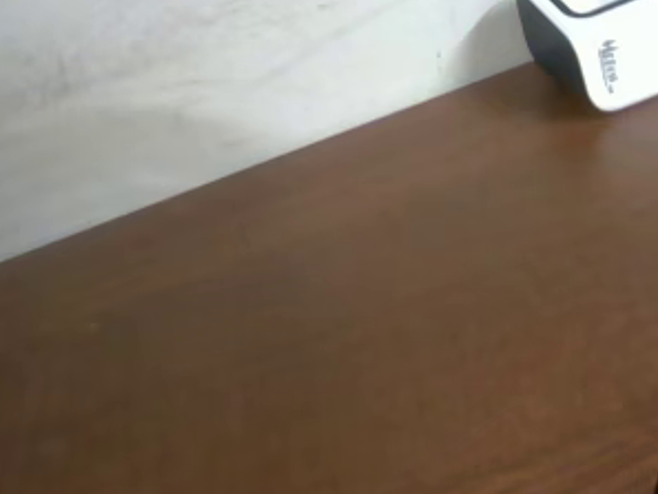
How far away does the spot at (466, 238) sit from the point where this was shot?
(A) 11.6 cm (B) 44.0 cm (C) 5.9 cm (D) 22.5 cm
B
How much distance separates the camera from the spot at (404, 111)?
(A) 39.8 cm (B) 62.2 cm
B
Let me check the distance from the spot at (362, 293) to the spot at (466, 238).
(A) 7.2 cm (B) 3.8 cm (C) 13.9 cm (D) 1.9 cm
A
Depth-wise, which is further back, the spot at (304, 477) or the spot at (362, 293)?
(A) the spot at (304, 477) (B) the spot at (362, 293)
B
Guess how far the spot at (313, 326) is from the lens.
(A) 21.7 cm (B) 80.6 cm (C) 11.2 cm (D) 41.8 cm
D
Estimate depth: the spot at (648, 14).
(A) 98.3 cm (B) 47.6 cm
B
